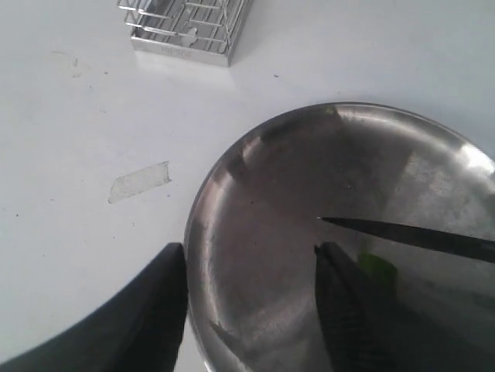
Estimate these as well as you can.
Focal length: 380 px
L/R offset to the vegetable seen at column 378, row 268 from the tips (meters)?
right 0.09
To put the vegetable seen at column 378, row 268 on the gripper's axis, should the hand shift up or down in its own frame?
down
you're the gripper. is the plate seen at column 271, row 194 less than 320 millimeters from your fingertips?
yes
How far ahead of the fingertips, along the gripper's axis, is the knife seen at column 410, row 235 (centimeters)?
14
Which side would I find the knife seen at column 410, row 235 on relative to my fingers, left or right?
right
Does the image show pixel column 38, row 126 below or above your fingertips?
above
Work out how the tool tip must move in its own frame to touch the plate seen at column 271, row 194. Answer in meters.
right 0.02, then down 0.05, then forward 0.17
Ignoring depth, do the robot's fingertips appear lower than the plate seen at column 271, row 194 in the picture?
yes
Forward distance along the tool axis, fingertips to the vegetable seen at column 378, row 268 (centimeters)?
12
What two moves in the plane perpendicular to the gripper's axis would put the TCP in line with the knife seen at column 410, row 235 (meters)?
right 0.12, then down 0.07
